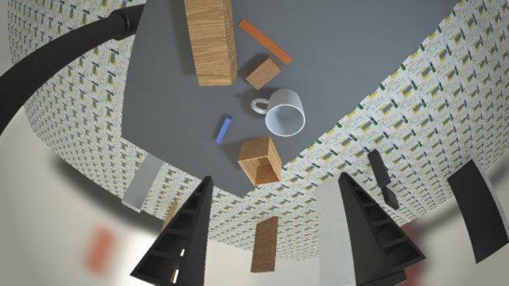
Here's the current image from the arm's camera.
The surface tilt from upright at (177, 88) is 90 deg.
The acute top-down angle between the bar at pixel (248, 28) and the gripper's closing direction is 42 deg.
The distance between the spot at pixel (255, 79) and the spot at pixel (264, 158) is 29.1 cm.
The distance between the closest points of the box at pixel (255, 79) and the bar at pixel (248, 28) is 0.8 cm.
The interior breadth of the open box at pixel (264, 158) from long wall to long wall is 8.3 cm.
